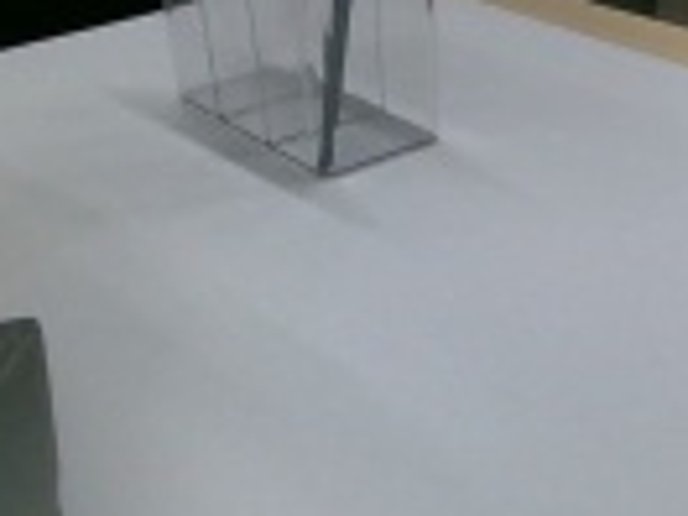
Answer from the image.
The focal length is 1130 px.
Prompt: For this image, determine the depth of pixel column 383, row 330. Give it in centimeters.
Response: 34.7

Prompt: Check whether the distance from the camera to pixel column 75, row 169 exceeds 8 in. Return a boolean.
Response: true

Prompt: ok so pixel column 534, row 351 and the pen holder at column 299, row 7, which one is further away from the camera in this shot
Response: pen holder at column 299, row 7

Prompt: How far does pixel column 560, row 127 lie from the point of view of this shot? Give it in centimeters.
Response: 47.2

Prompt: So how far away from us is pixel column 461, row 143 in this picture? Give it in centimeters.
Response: 46.7

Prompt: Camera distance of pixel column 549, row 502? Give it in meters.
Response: 0.271

